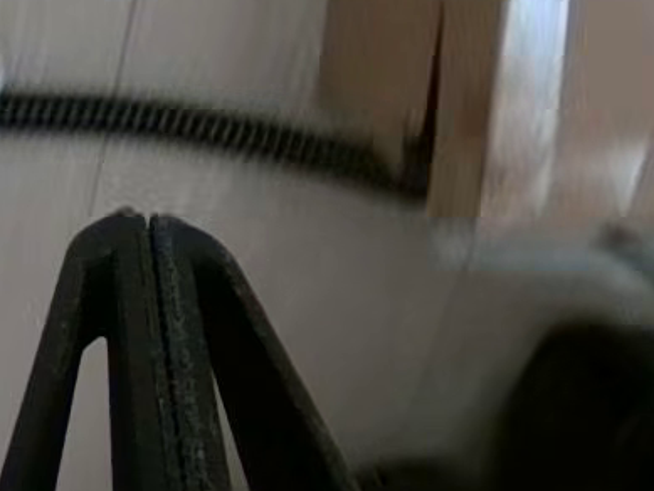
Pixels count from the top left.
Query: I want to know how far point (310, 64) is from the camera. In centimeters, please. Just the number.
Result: 54
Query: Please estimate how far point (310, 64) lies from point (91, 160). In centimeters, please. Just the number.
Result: 11
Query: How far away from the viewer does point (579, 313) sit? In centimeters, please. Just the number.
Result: 65
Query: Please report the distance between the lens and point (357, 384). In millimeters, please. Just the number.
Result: 628
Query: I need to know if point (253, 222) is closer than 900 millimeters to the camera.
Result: Yes
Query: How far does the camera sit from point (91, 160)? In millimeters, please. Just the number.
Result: 528
